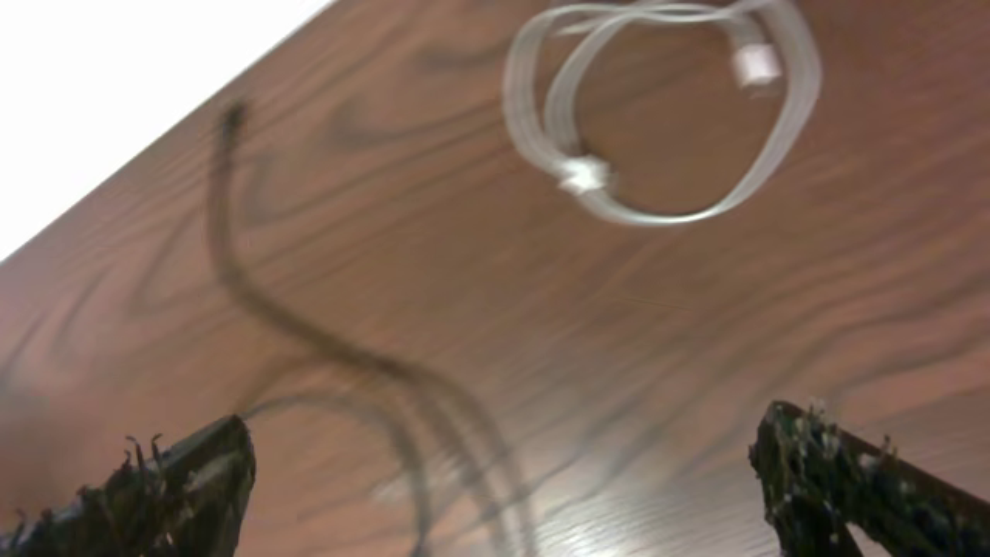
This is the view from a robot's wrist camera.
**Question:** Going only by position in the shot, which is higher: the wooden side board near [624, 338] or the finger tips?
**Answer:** The wooden side board near [624, 338].

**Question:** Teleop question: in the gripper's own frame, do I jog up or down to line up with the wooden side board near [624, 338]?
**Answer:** Down.

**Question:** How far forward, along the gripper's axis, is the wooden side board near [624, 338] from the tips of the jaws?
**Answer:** ~16.4 cm.

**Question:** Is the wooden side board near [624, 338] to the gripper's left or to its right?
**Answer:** Right.

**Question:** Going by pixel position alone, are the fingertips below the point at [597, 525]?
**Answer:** No.

